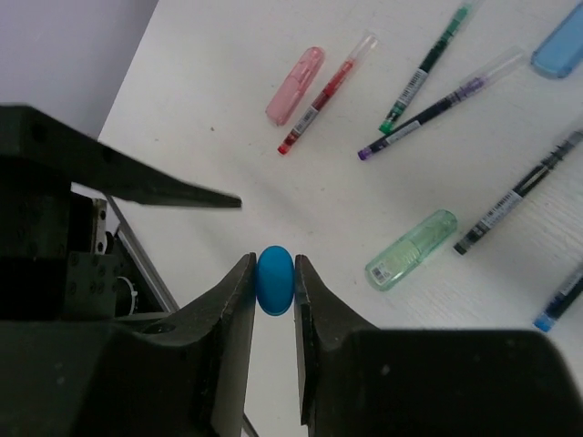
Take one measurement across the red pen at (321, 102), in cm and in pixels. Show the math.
True span ≈ 14.3 cm
Edges: (282, 154), (374, 34)
Span in pixels = √((374 − 282)² + (154 − 34)²) = 151 px
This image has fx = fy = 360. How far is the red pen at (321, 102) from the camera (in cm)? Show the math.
Distance = focal length × true span / span in pixels = 360 × 14.3 / 151 = 34.1 cm
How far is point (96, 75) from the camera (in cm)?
60.0
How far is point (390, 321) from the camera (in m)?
0.304
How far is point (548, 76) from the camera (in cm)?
24.7
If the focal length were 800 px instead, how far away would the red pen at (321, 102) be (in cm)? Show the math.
Distance = focal length × true span / span in pixels = 800 × 14.3 / 151 = 75.8 cm
